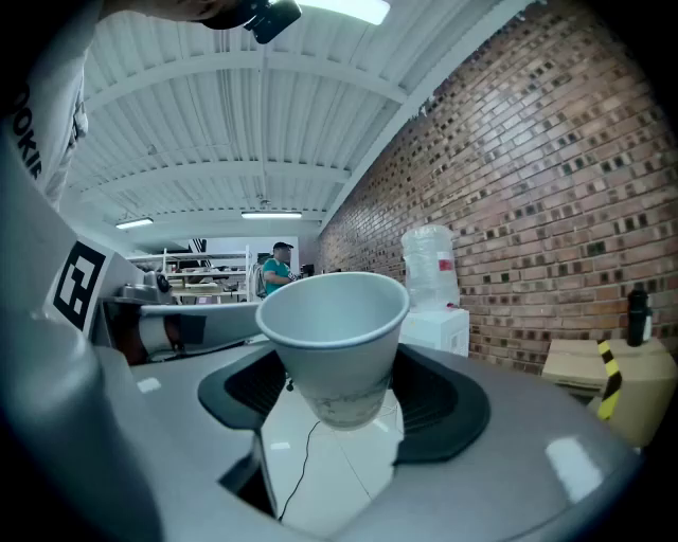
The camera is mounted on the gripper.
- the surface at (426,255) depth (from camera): 718 mm
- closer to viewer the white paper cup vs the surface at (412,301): The white paper cup
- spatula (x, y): Not in the image
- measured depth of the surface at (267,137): 1560 mm
